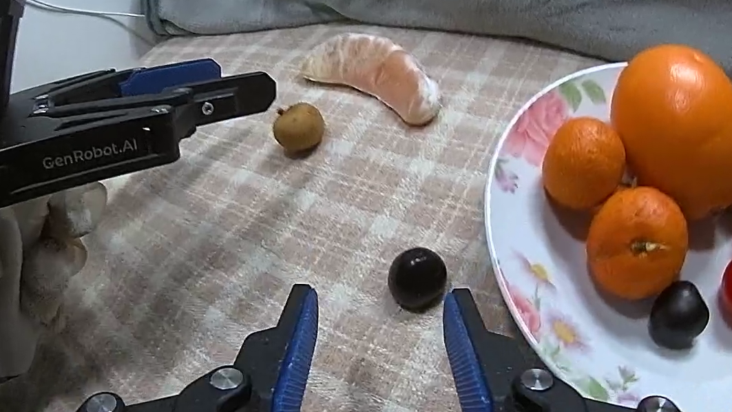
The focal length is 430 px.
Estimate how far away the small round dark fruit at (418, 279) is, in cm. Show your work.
Real size ≈ 2.3 cm
Opposite edges: (388, 279), (446, 279)
Size in pixels = 446 - 388 = 58 px
Distance = focal length × real size / size in pixels = 430 × 2.3 / 58 = 17.1 cm
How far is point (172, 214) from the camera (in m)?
0.24
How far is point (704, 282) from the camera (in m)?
0.14
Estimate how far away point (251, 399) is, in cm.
7.3
